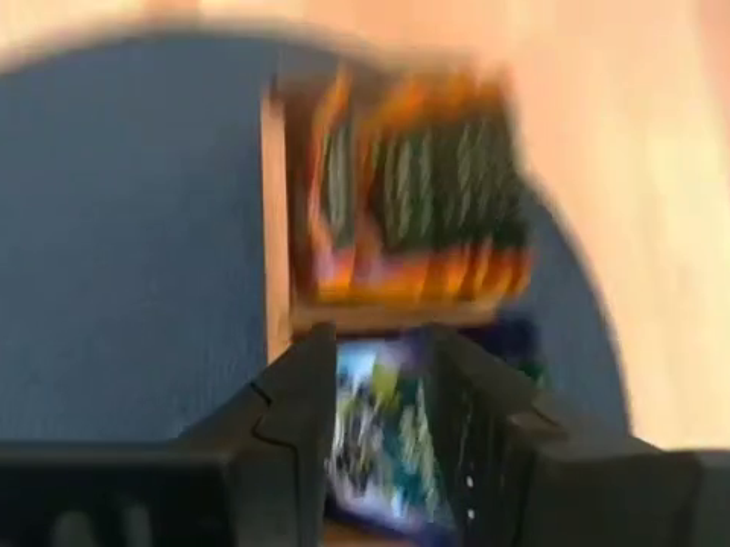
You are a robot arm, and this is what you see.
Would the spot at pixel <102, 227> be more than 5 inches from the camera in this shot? yes
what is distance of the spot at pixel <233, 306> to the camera ~8.6 inches
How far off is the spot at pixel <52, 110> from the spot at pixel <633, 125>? ~10.8 inches
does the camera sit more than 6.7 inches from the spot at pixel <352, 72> yes
